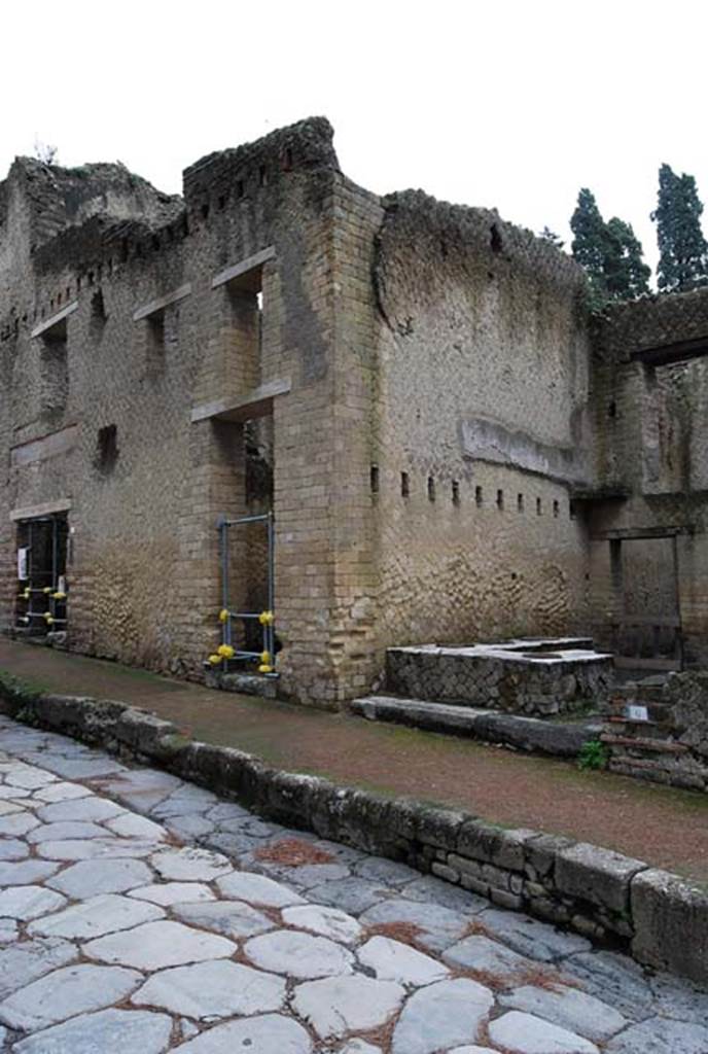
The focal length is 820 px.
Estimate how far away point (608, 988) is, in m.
3.22
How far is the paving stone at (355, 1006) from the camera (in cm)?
282.2
